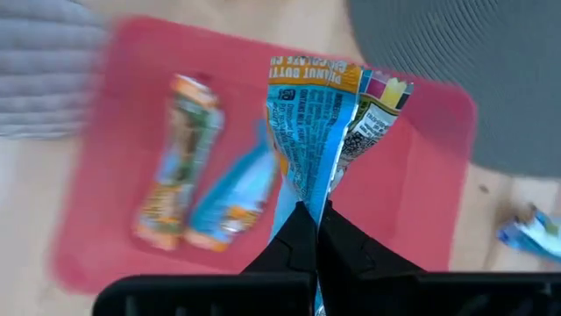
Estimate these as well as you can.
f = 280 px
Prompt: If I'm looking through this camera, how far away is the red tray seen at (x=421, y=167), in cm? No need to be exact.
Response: about 25 centimetres

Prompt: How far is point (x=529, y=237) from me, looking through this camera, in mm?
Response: about 234 millimetres

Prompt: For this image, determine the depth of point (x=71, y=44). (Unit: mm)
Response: about 185 millimetres

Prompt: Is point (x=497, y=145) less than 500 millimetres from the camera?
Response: yes

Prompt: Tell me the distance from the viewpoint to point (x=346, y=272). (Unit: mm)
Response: about 64 millimetres

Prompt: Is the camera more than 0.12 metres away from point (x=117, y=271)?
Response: yes

